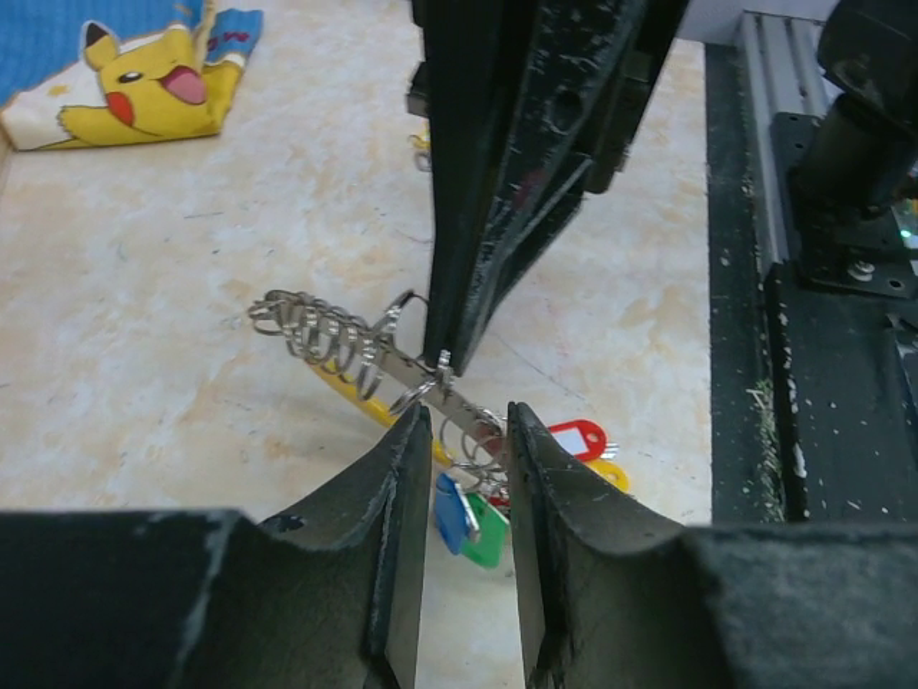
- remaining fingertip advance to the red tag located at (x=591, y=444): 2.2 in.
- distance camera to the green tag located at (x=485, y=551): 8.7 in.
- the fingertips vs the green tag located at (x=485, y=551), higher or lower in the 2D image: Higher.
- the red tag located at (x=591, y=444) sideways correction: 2.3 in to the right.
